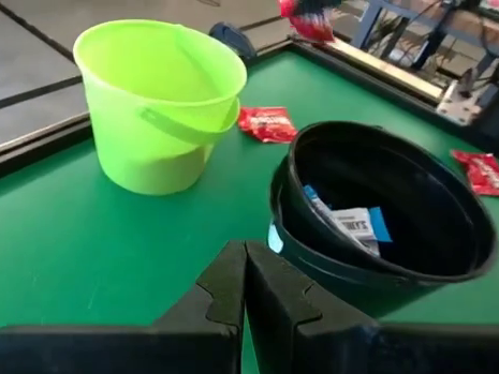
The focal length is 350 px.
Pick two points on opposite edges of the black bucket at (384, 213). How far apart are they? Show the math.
Real size: about 12.4 cm
Edge pixels: (284, 156), (464, 280)
Size in the image = sqrt((464 - 284)^2 + (280 - 156)^2) = 219 px
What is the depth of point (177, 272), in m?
0.29
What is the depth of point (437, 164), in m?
0.27
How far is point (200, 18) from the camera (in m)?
3.04
